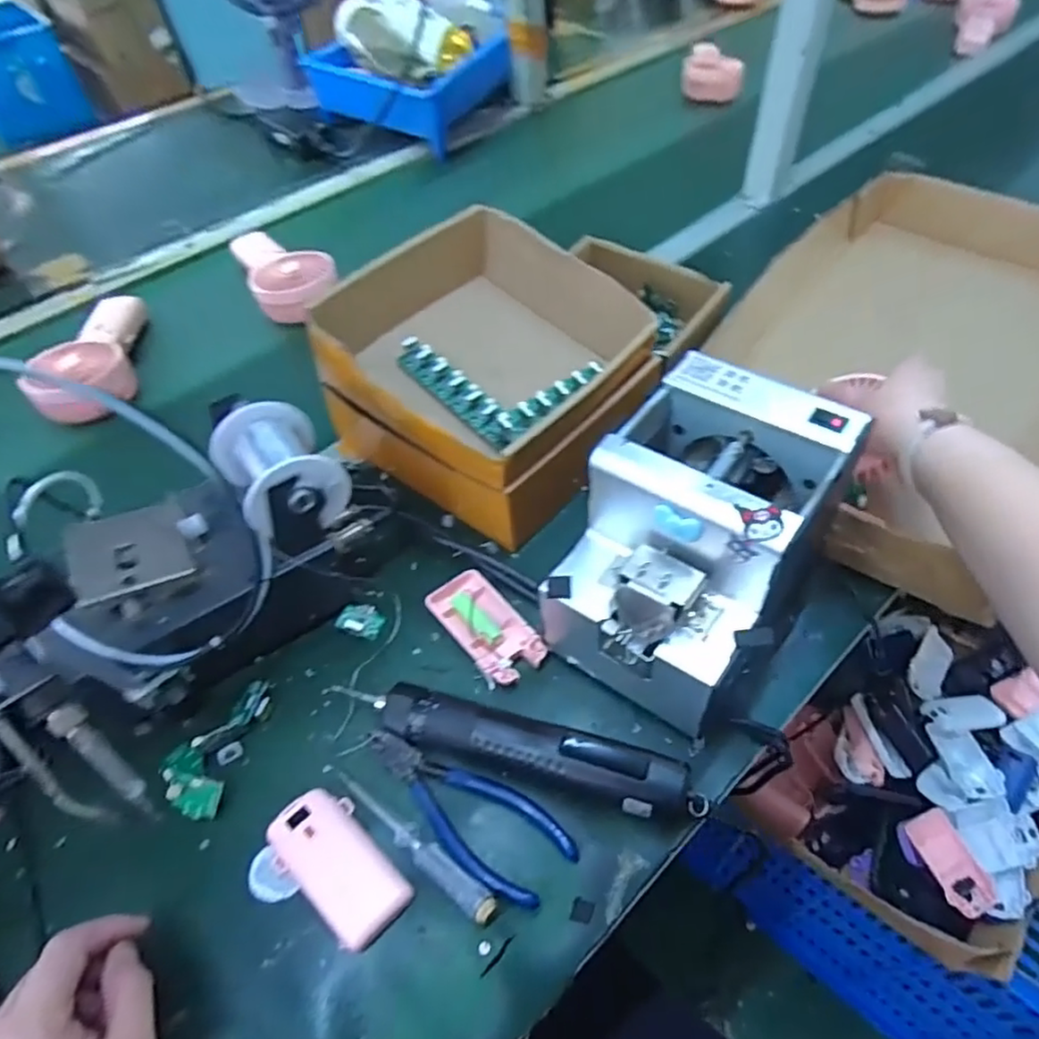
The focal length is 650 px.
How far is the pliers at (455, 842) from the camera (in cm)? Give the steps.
Edges: (372, 736), (577, 861)
Actual size across the view ≈ 15.1 cm
Size in the image = √((577 - 372)² + (861 - 736)²) = 240 px
Distance = focal length · actual size / size in the image = 650 · 15.1 / 240 = 40.9 cm
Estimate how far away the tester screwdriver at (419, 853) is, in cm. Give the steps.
Edges: (336, 768), (492, 920)
Actual size across the view ≈ 13.1 cm
Size in the image = √((492 - 336)² + (920 - 768)²) = 218 px
Distance = focal length · actual size / size in the image = 650 · 13.1 / 218 = 39.1 cm
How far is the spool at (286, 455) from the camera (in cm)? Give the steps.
Edges: (244, 404), (328, 529)
Actual size across the view ≈ 10.0 cm
Size in the image = √((328 - 244)² + (529 - 404)²) = 151 px
Distance = focal length · actual size / size in the image = 650 · 10.0 / 151 = 43.0 cm
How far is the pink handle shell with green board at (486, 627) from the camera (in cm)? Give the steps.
Edges: (440, 586), (518, 681)
Actual size across the view ≈ 9.0 cm
Size in the image = √((518 - 440)² + (681 - 586)²) = 123 px
Distance = focal length · actual size / size in the image = 650 · 9.0 / 123 = 47.6 cm
